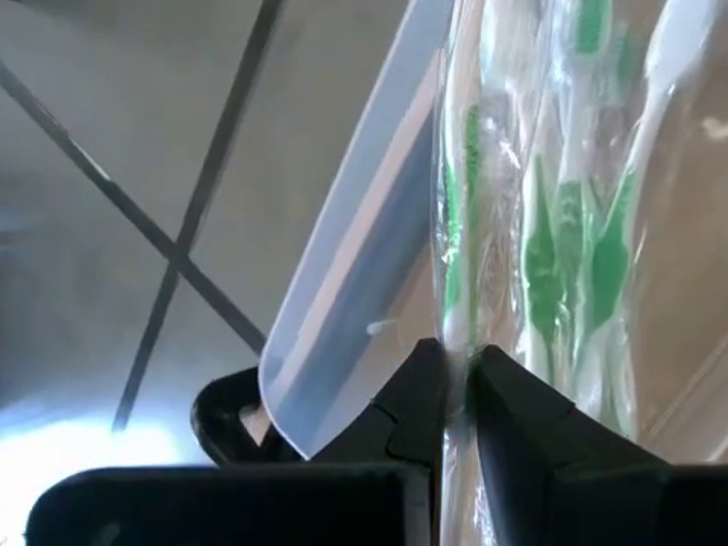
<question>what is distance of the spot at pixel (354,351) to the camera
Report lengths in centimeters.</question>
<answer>I'd say 24.2 centimeters.</answer>
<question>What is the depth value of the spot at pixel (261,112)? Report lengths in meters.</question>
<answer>1.441 meters or so.</answer>
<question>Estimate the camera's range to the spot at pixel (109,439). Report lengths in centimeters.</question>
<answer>It's 204.8 centimeters away.</answer>
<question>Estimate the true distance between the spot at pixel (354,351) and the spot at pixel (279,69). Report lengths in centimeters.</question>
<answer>Straight line: 132.0 centimeters.</answer>
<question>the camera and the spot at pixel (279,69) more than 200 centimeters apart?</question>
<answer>no</answer>
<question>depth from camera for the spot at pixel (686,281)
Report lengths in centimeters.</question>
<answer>It's 17.1 centimeters away.</answer>
